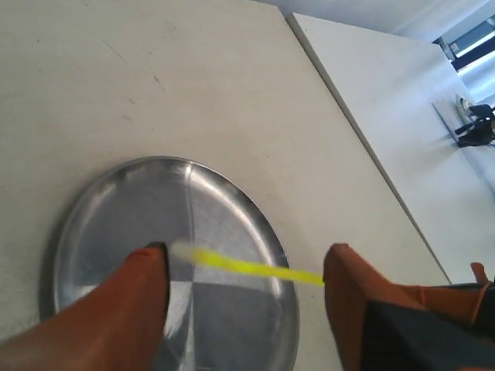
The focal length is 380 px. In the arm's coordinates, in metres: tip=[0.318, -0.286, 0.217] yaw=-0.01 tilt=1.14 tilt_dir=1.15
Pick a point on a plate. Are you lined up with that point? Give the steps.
Plate: pixel (230, 322)
Going straight down, the gripper lands at: (18, 364)
Error right in the picture ≈ 0.181 m
Error up in the picture ≈ 0.057 m
Picture right, in the arm's axes = (cos(yaw), sin(yaw)) = (cos(-0.01), sin(-0.01)) = (1.000, -0.010)
Picture up, in the arm's axes = (-sin(yaw), cos(yaw)) = (0.010, 1.000)
Move = error right · picture right + error up · picture up = 0.181 · (1.000, -0.010) + 0.057 · (0.010, 1.000) = (0.182, 0.055) m
Goal = tip + move = (0.318, -0.286) + (0.182, 0.055) = (0.500, -0.231) m
Length of the move = √(0.182² + 0.055²) = 0.190 m
Lined up (within 0.02 m)? 0.190 ≥ 0.02, so no
